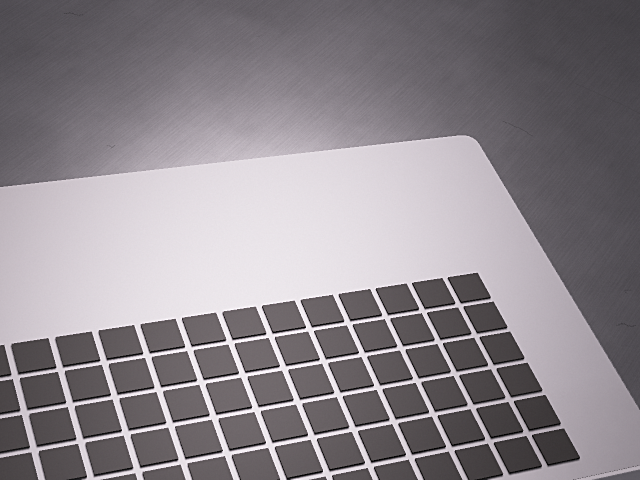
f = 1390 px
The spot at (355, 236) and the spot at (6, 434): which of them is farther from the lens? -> The spot at (355, 236)
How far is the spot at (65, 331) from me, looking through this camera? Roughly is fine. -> Roughly 61 cm
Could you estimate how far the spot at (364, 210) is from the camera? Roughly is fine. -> Roughly 69 cm
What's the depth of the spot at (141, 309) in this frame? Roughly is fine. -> Roughly 62 cm
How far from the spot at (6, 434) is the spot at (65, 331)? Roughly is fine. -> Roughly 6 cm
